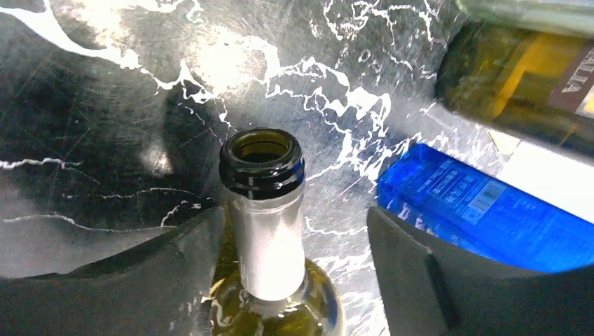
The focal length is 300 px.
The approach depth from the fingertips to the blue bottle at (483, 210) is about 2.8 cm.
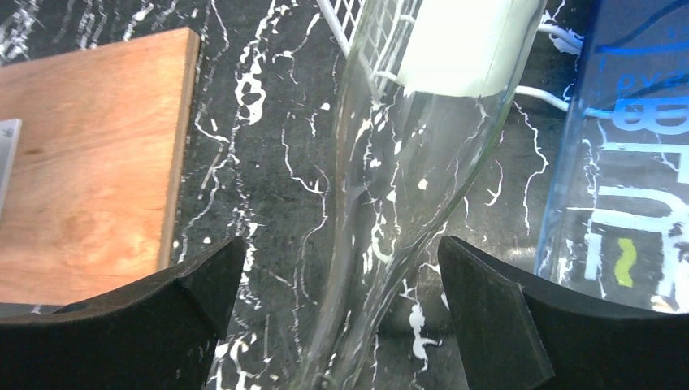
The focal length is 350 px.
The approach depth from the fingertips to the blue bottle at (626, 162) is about 4.9 cm.
